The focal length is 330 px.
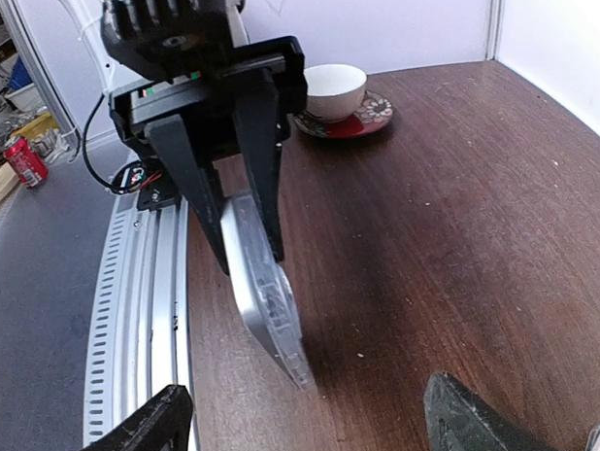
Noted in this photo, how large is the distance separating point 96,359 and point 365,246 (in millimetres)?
319

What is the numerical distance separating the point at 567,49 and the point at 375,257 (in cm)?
59.8

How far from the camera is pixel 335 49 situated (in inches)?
24.23

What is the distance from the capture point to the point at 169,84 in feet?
0.445

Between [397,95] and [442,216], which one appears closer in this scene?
[442,216]

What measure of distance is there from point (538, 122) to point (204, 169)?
0.569 m

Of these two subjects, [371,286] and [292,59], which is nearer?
[292,59]

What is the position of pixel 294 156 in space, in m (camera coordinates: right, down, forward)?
(-0.008, -0.098, 0.461)

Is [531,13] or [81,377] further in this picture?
[531,13]

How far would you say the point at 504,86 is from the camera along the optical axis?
538mm

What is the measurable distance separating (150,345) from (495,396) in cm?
32.8

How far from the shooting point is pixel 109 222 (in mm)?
431

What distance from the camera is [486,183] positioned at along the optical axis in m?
0.375

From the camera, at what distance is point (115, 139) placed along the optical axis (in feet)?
1.976

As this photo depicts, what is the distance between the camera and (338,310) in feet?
0.982

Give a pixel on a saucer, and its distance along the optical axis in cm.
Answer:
(374, 116), 49.0 cm

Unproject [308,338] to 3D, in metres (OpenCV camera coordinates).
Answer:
(0.007, 0.102, 0.285)

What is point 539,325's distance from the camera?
0.812 ft

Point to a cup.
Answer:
(335,86)
